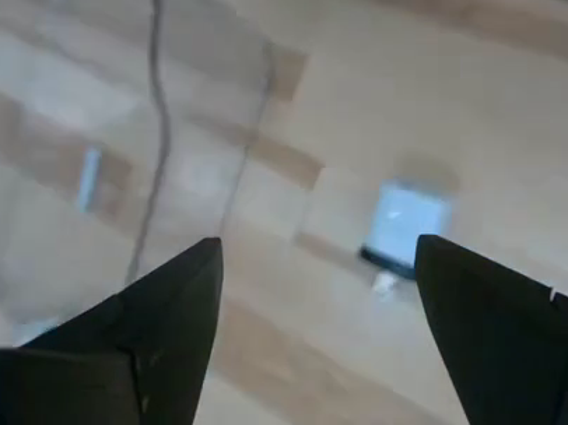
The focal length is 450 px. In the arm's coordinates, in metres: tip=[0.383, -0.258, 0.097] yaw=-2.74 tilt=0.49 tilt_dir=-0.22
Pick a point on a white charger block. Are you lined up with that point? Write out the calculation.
White charger block: at (413, 213)
Spot straight below the gripper: (387, 212)
Error right in the picture ≈ 0.011 m
Error up in the picture ≈ 0.000 m
Picture right, in the arm's axes = (cos(yaw), sin(yaw)) = (cos(-2.74), sin(-2.74)) = (-0.920, -0.391)
Picture up, in the arm's axes = (-sin(yaw), cos(yaw)) = (0.391, -0.920)
Move = error right × picture right + error up × picture up = 0.011 × (-0.920, -0.391) + 0.000 × (0.391, -0.920) = (-0.010, -0.004) m
Goal = tip + move = (0.383, -0.258) + (-0.010, -0.004) = (0.373, -0.262) m
Length of the move = √((-0.010)² + (-0.004)²) = 0.011 m
Lined up (within 0.02 m)? 0.011 < 0.02, so yes
